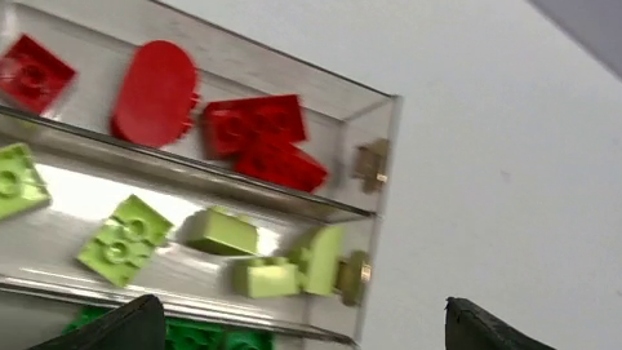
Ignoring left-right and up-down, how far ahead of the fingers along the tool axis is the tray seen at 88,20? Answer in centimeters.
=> 20.7
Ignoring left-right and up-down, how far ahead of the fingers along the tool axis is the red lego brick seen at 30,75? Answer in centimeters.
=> 16.0
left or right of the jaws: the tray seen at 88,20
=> left
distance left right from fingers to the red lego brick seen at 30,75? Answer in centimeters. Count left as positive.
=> 15.1
